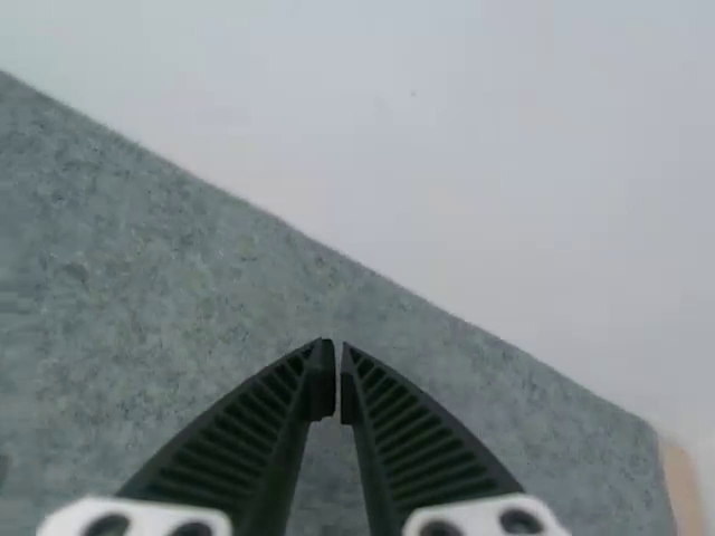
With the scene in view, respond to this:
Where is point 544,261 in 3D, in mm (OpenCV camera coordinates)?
(120, -5, 343)

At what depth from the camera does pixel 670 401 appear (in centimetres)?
45.1

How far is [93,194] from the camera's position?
28.0cm

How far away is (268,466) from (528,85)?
0.754 ft

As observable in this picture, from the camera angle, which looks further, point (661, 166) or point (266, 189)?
point (266, 189)

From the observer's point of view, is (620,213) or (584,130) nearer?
(584,130)

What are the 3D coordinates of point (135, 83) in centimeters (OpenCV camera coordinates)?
(-12.9, -10.3, 28.1)

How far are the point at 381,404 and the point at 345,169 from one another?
0.716 ft

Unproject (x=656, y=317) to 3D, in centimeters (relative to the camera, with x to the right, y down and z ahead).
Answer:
(21.2, 3.6, 37.2)

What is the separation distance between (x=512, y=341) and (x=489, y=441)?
0.09 metres

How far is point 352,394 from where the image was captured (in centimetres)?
12.1

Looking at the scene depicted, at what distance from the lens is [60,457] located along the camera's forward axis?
0.696ft

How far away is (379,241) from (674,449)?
15.02 inches

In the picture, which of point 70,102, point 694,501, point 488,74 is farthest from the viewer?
point 694,501

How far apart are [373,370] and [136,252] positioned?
205 millimetres

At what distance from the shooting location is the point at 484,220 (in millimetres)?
323

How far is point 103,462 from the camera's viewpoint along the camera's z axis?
21.9cm

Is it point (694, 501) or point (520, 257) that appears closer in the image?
point (520, 257)

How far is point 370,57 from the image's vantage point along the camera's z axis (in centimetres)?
25.4

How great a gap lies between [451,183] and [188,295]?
16.7cm

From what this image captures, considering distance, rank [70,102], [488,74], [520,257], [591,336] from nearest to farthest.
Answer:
1. [488,74]
2. [70,102]
3. [520,257]
4. [591,336]

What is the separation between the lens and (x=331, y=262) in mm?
355

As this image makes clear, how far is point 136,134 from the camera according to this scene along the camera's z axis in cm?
30.6
